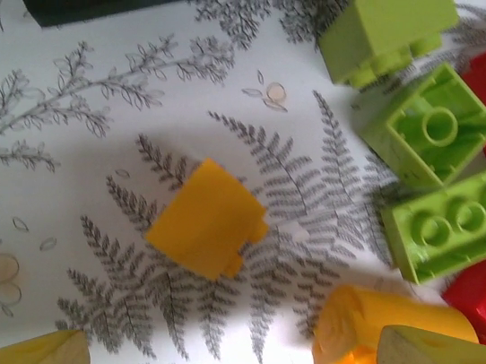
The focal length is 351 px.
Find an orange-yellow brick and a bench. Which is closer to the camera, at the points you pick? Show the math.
Orange-yellow brick: pixel (205, 230), depth ≈ 11.0 cm
Bench: pixel (71, 179), depth ≈ 13.2 cm
Compare the depths: 11.0 < 13.2
Closer to the camera: orange-yellow brick
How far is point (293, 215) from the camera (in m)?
0.142
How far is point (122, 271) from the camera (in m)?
0.136
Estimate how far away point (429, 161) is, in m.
0.129
